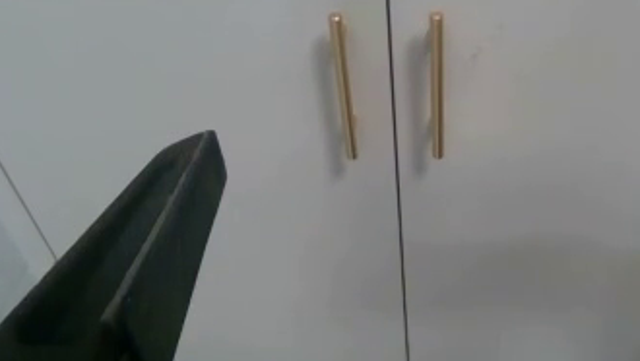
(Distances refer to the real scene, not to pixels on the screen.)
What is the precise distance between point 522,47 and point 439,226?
22.7 centimetres

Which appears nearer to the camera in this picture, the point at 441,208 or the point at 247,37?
the point at 247,37

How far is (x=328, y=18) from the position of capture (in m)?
0.482

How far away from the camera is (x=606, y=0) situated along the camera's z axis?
1.551 feet

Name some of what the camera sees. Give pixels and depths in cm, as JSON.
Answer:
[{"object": "cabinet doors", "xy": [377, 150], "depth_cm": 60.3}]

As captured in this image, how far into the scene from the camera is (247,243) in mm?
711

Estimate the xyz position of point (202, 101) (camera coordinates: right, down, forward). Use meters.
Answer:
(-0.103, -0.070, 0.584)

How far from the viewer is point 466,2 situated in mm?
490

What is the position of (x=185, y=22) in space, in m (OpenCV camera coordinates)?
(-0.108, -0.128, 0.531)

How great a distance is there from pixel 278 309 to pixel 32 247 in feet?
0.927

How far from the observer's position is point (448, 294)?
745 mm

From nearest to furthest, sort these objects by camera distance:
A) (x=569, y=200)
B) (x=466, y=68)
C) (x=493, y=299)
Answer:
1. (x=466, y=68)
2. (x=569, y=200)
3. (x=493, y=299)

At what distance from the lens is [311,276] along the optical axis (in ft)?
2.435

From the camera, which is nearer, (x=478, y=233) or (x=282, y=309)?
(x=478, y=233)

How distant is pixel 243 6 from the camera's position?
51.5 cm

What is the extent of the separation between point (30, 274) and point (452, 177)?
0.499 m

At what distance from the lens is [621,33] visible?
0.490 metres

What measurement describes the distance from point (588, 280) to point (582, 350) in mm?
151
